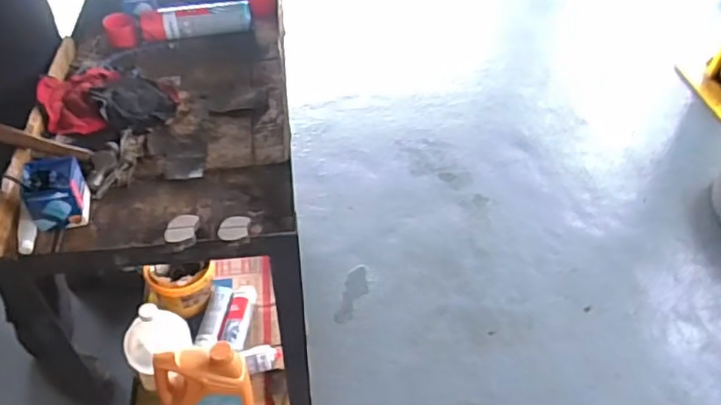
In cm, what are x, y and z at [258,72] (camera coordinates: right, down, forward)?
(-21.0, -26.7, 119.4)

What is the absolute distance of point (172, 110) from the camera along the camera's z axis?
109.3 cm

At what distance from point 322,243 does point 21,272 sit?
99.3cm

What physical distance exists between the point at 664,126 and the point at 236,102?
1965 mm

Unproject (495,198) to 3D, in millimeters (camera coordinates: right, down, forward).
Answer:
(467, -15, 2016)

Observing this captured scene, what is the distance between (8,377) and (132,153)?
0.901m

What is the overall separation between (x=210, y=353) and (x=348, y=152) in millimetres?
1064

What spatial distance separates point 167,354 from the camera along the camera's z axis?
4.133 ft

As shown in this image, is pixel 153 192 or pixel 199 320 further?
pixel 199 320

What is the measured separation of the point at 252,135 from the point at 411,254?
2.788ft

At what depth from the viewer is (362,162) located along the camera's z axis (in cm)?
208.4

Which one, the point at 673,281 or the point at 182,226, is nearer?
the point at 182,226

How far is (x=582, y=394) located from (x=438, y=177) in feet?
2.753

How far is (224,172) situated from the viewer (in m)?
1.005

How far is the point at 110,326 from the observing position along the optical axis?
5.004 feet

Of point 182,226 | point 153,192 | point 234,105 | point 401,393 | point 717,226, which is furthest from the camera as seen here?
point 717,226

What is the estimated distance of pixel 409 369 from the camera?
1.596 metres

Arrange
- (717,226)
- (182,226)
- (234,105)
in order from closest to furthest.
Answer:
(182,226), (234,105), (717,226)

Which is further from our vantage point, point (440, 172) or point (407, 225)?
point (440, 172)

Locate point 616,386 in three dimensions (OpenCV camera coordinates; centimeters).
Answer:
(72.1, 51.9, 163.9)

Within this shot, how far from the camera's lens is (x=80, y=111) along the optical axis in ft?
3.425

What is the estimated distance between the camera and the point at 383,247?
1.782 metres

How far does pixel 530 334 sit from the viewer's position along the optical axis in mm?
1691
